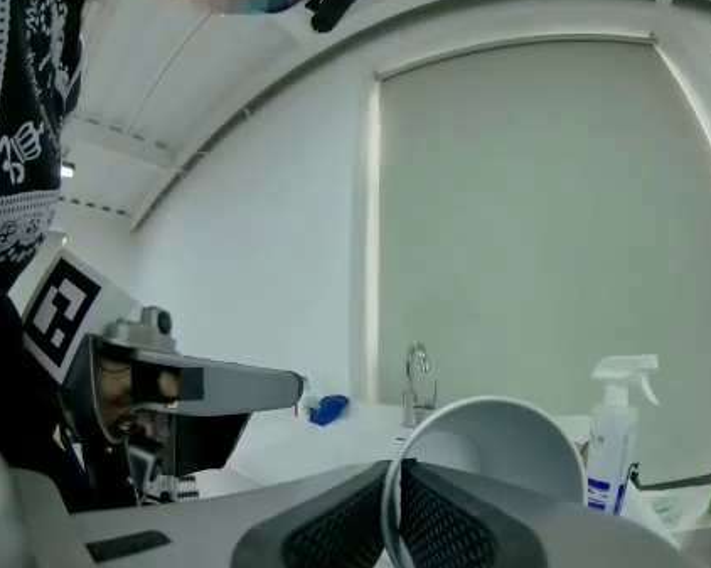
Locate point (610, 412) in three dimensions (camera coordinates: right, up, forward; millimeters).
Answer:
(297, -138, 177)

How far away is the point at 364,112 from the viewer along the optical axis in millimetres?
1233

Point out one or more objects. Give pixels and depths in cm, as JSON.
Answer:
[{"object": "spray bottle", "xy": [612, 437], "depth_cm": 16.1}, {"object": "paper cup", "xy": [497, 440], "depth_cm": 9.5}, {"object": "chrome faucet", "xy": [408, 405], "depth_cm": 65.3}]

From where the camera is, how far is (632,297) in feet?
1.797

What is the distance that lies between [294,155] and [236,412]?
143.3cm

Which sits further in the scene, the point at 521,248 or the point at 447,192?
the point at 447,192

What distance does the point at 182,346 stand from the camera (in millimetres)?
1662

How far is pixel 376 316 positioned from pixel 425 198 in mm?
545

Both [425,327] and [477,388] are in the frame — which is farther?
[425,327]

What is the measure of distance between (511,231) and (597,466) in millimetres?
832

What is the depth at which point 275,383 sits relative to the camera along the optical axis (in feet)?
0.502

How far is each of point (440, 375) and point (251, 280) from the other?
1.010 m

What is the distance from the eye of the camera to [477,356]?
2.621 feet

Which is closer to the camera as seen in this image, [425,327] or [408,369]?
[408,369]

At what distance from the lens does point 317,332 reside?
97.8 centimetres

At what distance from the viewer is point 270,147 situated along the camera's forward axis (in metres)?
1.490

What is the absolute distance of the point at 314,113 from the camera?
4.405 ft

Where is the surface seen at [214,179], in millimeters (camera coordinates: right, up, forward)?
(-1075, 815, 1852)
